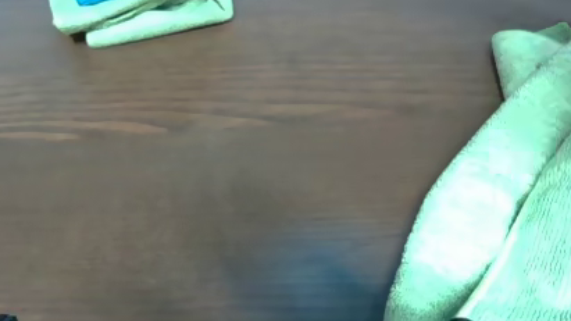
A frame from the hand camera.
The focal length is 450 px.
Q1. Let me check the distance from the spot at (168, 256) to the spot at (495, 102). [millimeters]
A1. approximately 248 millimeters

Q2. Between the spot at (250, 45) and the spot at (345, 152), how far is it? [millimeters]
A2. approximately 139 millimeters

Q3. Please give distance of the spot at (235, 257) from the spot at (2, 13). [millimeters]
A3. approximately 365 millimeters

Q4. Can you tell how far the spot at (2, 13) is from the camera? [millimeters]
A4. approximately 417 millimeters

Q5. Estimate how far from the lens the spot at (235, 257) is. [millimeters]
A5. approximately 244 millimeters

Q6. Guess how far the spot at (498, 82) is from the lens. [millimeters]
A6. approximately 353 millimeters

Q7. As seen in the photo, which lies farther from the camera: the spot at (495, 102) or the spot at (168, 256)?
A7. the spot at (495, 102)

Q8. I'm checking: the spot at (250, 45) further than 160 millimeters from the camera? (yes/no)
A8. yes

